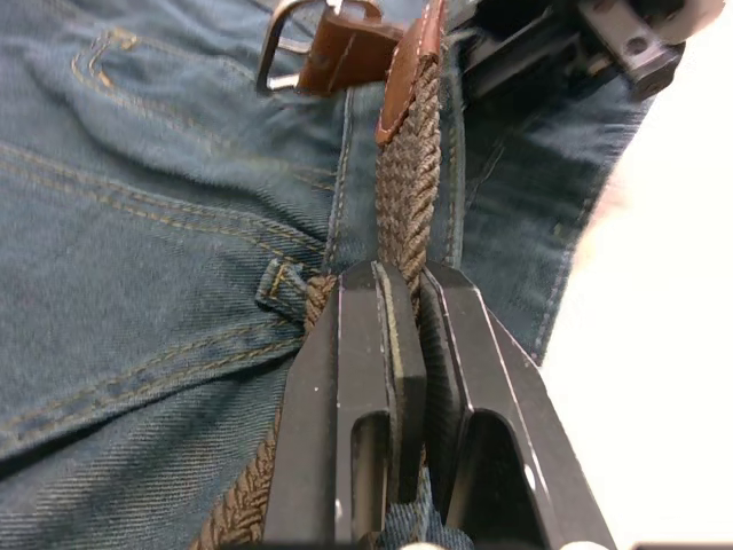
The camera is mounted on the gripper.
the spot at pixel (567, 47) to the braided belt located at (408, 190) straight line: 12 cm
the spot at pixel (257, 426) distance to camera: 12 cm
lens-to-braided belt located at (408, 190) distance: 9 cm
